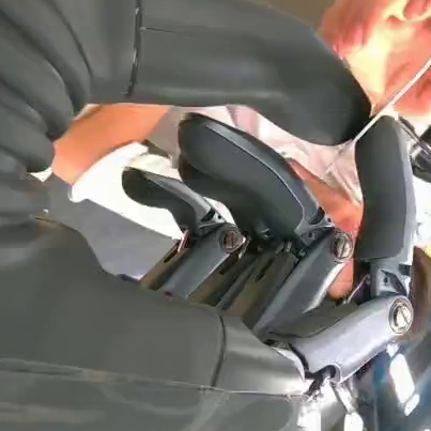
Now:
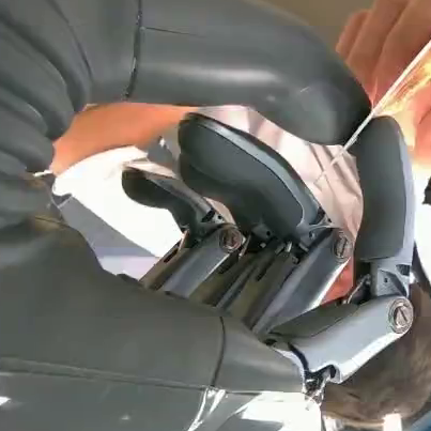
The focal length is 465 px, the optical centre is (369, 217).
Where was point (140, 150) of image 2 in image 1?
[139, 146]
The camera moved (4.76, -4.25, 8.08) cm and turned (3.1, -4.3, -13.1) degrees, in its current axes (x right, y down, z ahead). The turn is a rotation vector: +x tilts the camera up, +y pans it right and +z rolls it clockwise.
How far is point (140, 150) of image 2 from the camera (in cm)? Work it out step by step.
In image 1: (139, 146)
Lens distortion: small
With the camera's turn undone = (139, 146) rotated by (-3.1, 4.3, 13.1) degrees = (201, 129)
Disparity in x = 201 - 140 = 61 px
Pixels from centre = 201 - 369 = -168 px
Depth = (focal length · move right - pixels from centre · move ahead) / disparity = (465 · 4.76 - (-168) · 8.08) / 61 = (2213.4 - (-1357.44)) / 61 = 3570.84 / 61 = 58.5 cm
